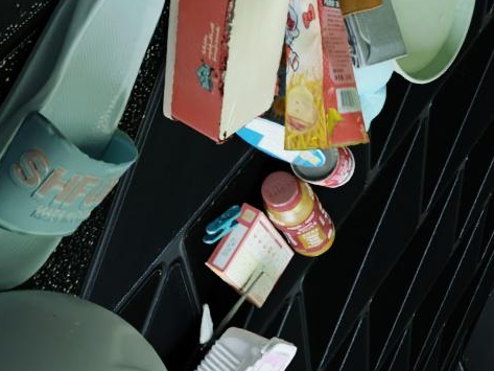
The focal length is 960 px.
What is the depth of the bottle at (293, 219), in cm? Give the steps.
Edge pixels: (271, 173), (324, 253)
Real size ≈ 10.8 cm
Apparent size = √((324 - 271)² + (253 - 173)²) = 96 px
Depth = focal length × real size / apparent size = 960 × 10.8 / 96 = 108.0 cm
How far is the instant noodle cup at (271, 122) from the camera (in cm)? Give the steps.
Edge pixels: (253, 120), (323, 166)
Real size ≈ 8.0 cm
Apparent size = √((323 - 253)² + (166 - 120)²) = 84 px
Depth = focal length × real size / apparent size = 960 × 8.0 / 84 = 91.4 cm
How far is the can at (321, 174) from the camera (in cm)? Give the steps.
Edge pixels: (292, 171), (354, 158)
Real size ≈ 7.1 cm
Apparent size = √((354 - 292)² + (171 - 158)²) = 63 px
Depth = focal length × real size / apparent size = 960 × 7.1 / 63 = 108.2 cm
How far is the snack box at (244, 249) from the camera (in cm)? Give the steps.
Edge pixels: (271, 222), (230, 286)
Real size ≈ 8.5 cm
Apparent size = √((271 - 230)² + (286 - 222)²) = 76 px
Depth = focal length × real size / apparent size = 960 × 8.5 / 76 = 107.4 cm
